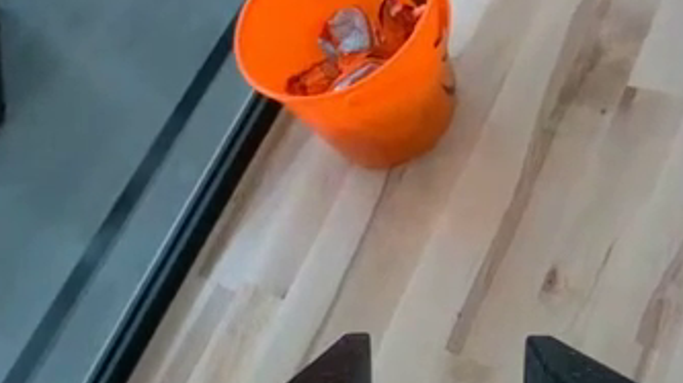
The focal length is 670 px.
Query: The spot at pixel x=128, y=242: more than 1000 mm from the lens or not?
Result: yes
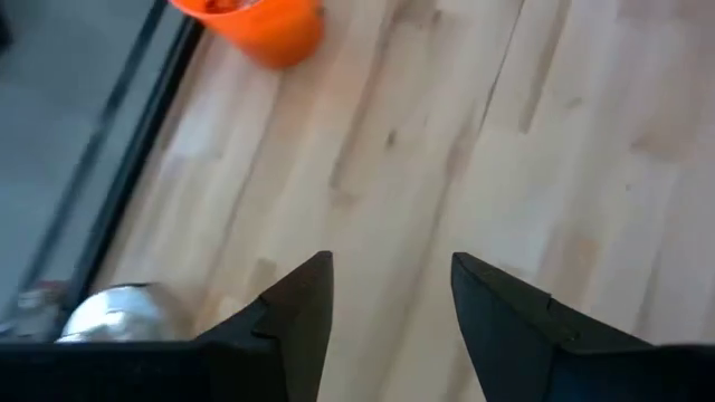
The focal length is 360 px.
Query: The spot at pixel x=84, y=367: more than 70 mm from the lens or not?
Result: no
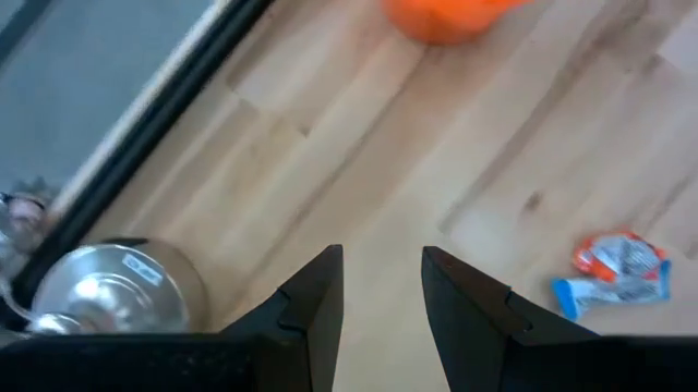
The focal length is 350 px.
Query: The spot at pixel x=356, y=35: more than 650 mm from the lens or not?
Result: no
